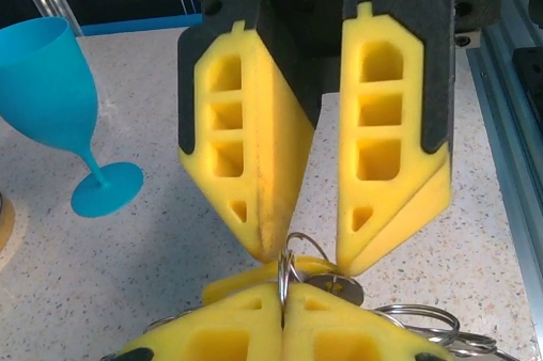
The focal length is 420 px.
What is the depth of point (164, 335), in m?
0.07
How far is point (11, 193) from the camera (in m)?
0.45
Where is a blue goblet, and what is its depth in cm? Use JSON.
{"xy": [37, 103], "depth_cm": 30.9}
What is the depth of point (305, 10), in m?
0.13
